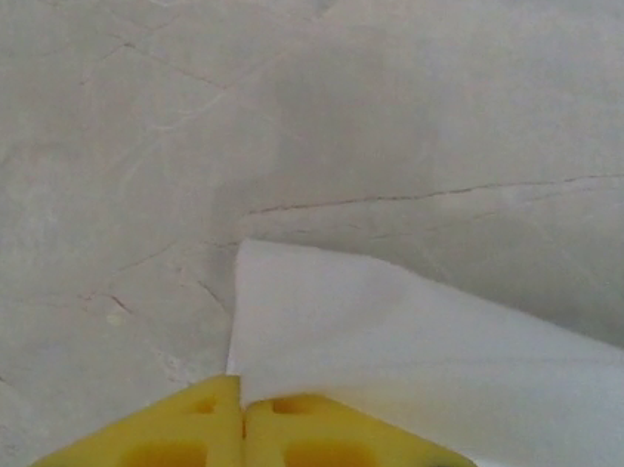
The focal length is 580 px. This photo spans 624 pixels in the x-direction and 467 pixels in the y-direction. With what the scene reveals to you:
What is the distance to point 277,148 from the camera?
131 millimetres

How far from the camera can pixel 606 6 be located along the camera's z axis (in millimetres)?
124

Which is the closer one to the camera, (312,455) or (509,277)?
(312,455)

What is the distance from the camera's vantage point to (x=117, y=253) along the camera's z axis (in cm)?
13.7

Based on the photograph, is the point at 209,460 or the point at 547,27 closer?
the point at 209,460

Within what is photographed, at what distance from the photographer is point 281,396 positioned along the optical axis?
84 millimetres

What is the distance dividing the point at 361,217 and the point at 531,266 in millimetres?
39

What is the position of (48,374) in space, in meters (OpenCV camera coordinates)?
(-0.068, 0.037, 0.145)

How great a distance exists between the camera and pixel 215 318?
141 millimetres

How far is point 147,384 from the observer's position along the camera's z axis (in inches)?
5.71

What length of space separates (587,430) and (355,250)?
63mm

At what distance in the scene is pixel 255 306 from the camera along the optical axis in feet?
0.44

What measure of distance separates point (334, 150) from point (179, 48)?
0.137 ft

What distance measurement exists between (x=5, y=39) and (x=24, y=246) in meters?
0.05

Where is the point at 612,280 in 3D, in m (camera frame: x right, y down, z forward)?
(0.066, 0.010, 0.137)

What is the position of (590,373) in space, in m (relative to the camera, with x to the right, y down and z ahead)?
(0.059, 0.030, 0.134)

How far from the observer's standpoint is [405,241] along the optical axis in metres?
0.14

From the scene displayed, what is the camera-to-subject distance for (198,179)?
0.436 ft

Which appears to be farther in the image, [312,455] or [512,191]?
[512,191]

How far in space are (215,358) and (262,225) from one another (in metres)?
0.04
